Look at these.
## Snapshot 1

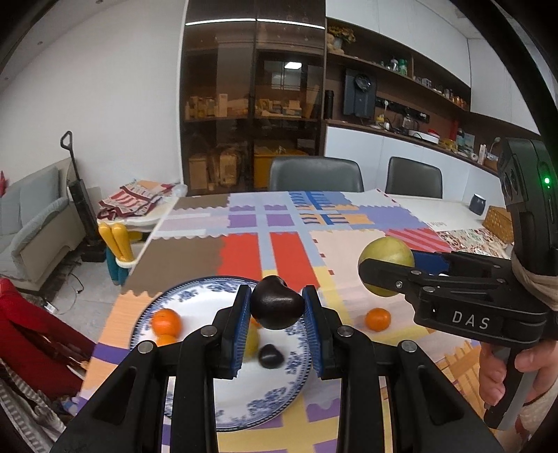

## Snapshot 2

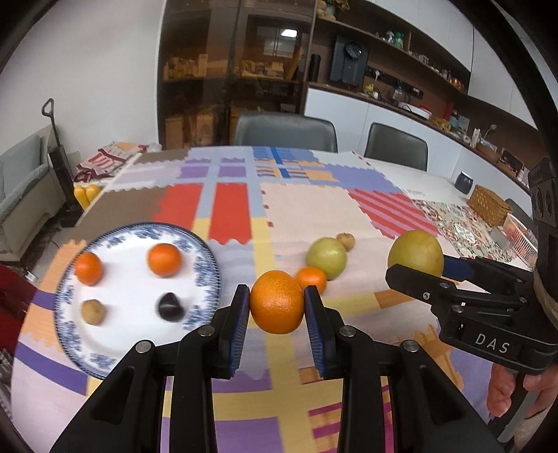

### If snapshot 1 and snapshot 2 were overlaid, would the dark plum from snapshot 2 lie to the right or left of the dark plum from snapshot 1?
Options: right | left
left

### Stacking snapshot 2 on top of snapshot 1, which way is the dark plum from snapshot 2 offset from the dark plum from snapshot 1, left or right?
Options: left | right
left

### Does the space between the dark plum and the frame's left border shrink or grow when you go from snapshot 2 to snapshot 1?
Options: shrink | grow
grow

